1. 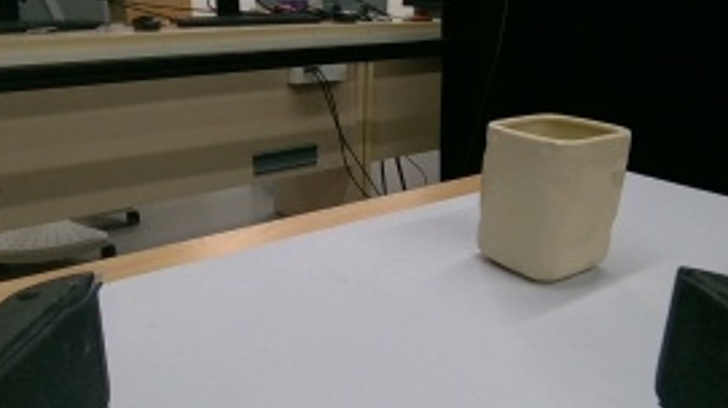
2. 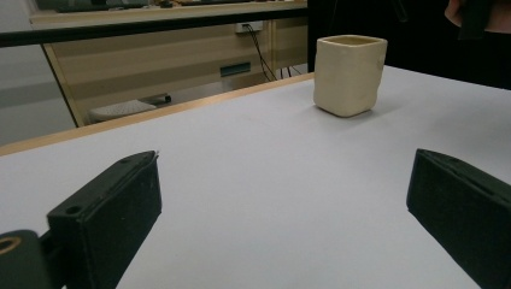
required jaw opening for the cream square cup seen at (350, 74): 10 cm
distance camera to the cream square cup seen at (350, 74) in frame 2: 37 cm
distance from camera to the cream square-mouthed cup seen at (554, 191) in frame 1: 40 cm
